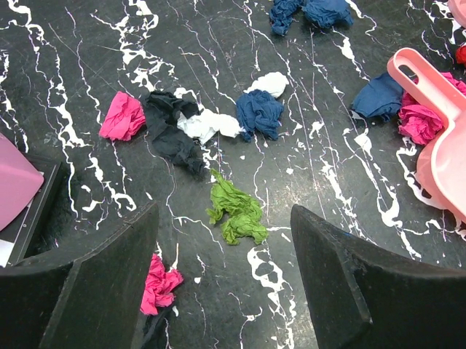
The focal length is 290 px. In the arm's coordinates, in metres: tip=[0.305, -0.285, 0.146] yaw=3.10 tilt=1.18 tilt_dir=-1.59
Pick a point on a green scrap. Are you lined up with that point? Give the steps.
Green scrap: at (237, 211)
Spot straight below the gripper: (233, 234)
Error right in the image ≈ 0.003 m
Error up in the image ≈ 0.022 m
Image right, in the arm's axes = (cos(yaw), sin(yaw)) = (cos(3.10), sin(3.10)) = (-0.999, 0.042)
Image up, in the arm's axes = (-sin(yaw), cos(yaw)) = (-0.042, -0.999)
Move = error right × image right + error up × image up = 0.003 × (-0.999, 0.042) + 0.022 × (-0.042, -0.999) = (-0.004, -0.022) m
Goal = tip + move = (0.305, -0.285) + (-0.004, -0.022) = (0.301, -0.307) m
Distance to move = √((-0.004)² + (-0.022)²) = 0.022 m
Lined up (within 0.02 m)? 0.022 ≥ 0.02, so no
